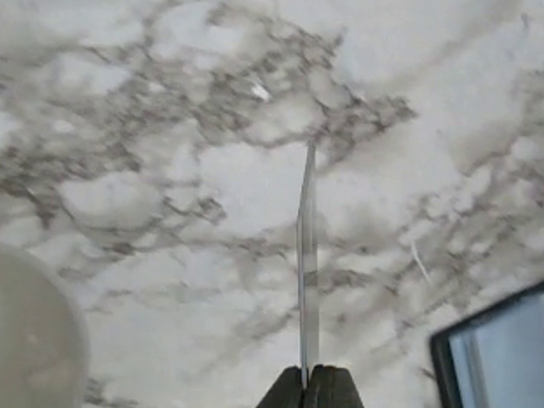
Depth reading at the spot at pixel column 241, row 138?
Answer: That's 13.4 inches.
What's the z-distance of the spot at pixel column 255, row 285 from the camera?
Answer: Estimated at 13.3 inches.
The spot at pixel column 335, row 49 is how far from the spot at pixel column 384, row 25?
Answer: Close to 1.3 inches.
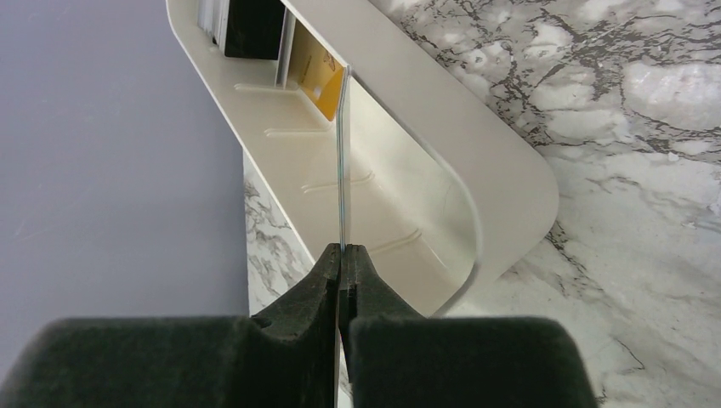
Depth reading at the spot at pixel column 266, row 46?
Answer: That's 11.7 inches.
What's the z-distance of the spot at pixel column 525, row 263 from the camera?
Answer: Estimated at 7.7 inches.
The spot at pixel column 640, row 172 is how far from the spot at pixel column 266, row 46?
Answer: Close to 10.6 inches.
